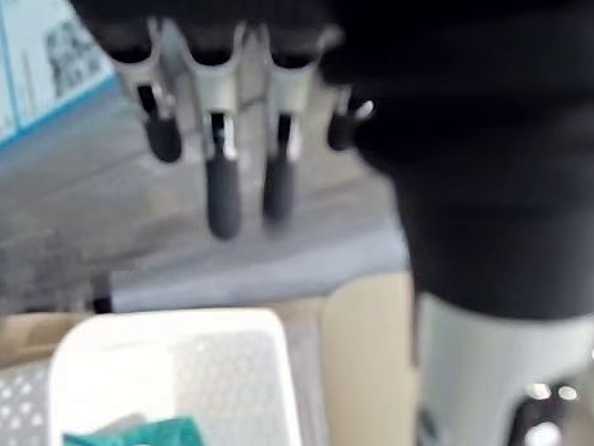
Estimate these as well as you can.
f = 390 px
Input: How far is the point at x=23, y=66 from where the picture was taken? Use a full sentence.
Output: The image puts the point at x=23, y=66 at a depth of 133 millimeters.
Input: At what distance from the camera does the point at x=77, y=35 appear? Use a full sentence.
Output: The depth of the point at x=77, y=35 is 122 millimeters.
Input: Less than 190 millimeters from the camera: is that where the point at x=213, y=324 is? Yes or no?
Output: no
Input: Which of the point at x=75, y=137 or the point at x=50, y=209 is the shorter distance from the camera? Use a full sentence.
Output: Of the two, the point at x=75, y=137 and the point at x=50, y=209, the one nearest the camera is the point at x=75, y=137.
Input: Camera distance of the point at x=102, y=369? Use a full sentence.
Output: The point at x=102, y=369 has a depth from the camera of 316 millimeters.
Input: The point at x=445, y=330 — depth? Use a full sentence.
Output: The camera sees the point at x=445, y=330 at a depth of 59 millimeters.
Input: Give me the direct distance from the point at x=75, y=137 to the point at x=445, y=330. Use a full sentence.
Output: The point at x=75, y=137 and the point at x=445, y=330 are 123 millimeters apart.
